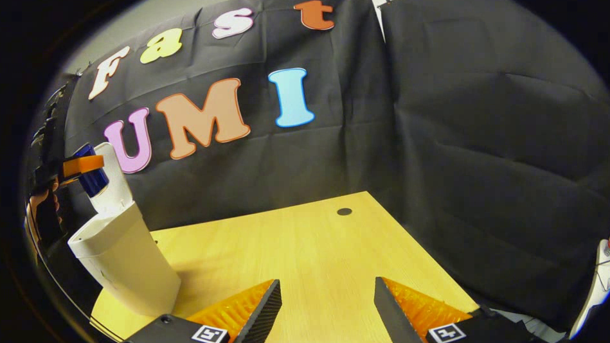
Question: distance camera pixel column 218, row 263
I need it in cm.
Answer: around 53.5 centimeters

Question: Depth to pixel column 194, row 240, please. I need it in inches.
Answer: around 27.6 inches

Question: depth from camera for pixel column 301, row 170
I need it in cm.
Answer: around 92.5 centimeters

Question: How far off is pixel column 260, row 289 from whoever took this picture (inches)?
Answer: around 4.6 inches

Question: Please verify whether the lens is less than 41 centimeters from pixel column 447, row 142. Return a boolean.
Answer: false

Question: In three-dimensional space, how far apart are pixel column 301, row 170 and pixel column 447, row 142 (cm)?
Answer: around 63.6 centimeters

